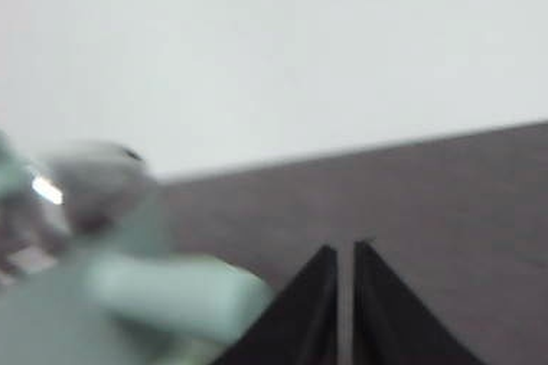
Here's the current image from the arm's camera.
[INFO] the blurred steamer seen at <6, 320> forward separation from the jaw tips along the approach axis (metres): 0.13
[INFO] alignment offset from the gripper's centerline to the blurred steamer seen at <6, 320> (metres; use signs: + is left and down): [0.15, 0.12]
